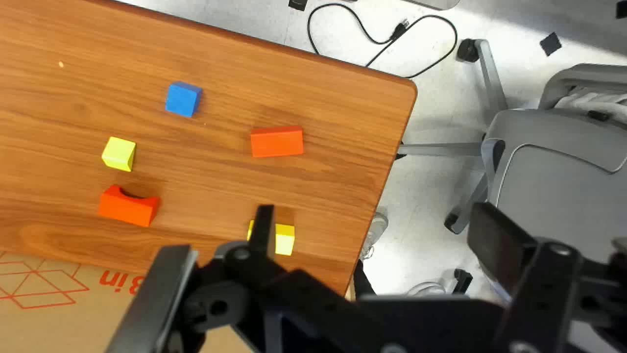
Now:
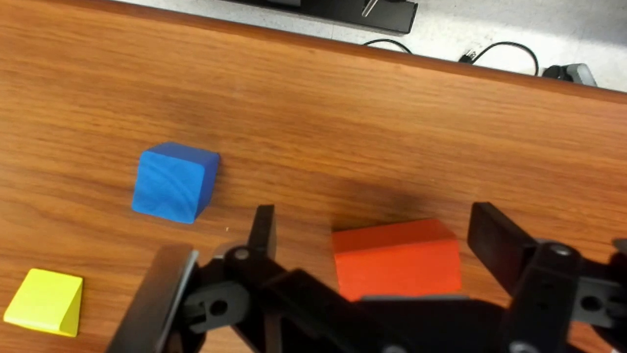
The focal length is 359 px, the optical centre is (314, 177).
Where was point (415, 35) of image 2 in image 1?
[363, 2]
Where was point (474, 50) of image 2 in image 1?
[408, 20]
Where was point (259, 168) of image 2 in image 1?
[221, 96]
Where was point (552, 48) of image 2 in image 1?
[471, 23]
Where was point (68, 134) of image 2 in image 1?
[131, 73]
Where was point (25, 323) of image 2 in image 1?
[112, 159]
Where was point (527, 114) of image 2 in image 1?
[340, 80]
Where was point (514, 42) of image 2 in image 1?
[440, 16]
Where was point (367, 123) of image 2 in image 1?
[270, 79]
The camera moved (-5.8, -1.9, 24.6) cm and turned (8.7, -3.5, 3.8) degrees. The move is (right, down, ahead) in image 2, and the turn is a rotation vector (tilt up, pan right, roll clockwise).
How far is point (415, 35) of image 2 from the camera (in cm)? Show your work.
Same point in image 1: (363, 2)
Lens distortion: small
Corrected for the turn = (363, 2) rotated by (-8.7, 3.5, -3.8) degrees = (373, 61)
Shift in x = 373 - 415 = -42 px
Pixels from centre = 373 - 314 = 59 px
Depth = (focal length × move right - pixels from centre × move ahead) / shift = (359 × (-5.8) - 59 × 24.6) / (-42) = (-2082.2 - 1451.4) / (-42) = -3533.6 / (-42) = 84.1 cm
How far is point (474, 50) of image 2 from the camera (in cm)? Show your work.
Same point in image 1: (408, 20)
Lens distortion: small
Corrected for the turn = (408, 20) rotated by (-8.7, 3.5, -3.8) degrees = (418, 73)
Shift in x = 418 - 474 = -56 px
Pixels from centre = 418 - 314 = 104 px
Depth = (focal length × move right - pixels from centre × move ahead) / shift = (359 × (-5.8) - 104 × 24.6) / (-56) = (-2082.2 - 2558.4) / (-56) = -4640.6 / (-56) = 82.9 cm
